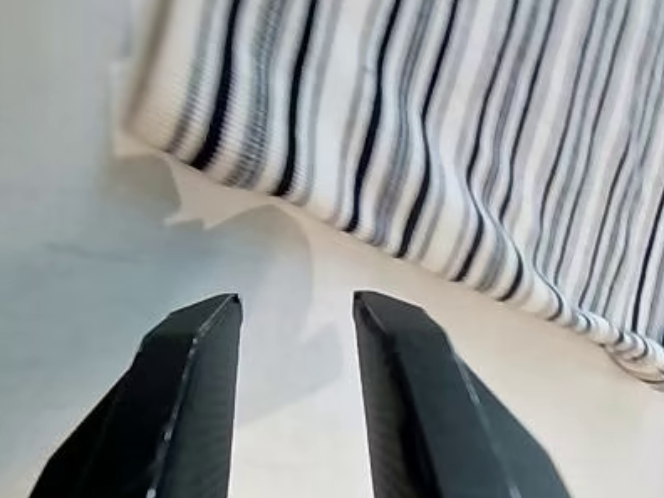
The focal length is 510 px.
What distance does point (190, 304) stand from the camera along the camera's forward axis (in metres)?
0.104

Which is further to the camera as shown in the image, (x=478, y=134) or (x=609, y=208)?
(x=609, y=208)

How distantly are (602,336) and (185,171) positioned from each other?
160mm

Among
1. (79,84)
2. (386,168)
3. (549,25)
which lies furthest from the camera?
(549,25)

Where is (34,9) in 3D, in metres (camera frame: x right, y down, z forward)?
(-0.050, -0.040, 0.085)

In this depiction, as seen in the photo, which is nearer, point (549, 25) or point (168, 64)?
point (168, 64)

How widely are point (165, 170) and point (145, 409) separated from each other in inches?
2.06

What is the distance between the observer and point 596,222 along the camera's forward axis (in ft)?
0.608

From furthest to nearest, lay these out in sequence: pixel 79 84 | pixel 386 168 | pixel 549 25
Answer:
pixel 549 25 → pixel 386 168 → pixel 79 84

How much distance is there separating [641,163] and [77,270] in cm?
20.0

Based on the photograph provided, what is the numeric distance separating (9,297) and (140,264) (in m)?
0.023

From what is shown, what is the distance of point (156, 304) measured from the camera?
10.0 centimetres

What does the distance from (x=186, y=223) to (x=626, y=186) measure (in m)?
0.167

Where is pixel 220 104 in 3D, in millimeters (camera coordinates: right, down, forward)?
(-21, -27, 96)

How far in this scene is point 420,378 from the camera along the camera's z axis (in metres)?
0.068

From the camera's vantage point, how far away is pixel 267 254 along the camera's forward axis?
0.113 meters

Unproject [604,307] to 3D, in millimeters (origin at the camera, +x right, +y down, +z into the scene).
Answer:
(99, 22, 190)

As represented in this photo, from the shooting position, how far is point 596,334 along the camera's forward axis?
18.6 cm

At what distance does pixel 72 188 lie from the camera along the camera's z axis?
90 mm

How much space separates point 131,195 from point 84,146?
0.012 m

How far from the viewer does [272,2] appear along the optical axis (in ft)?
0.340

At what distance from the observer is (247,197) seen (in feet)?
0.358

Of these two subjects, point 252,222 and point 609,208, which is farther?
point 609,208
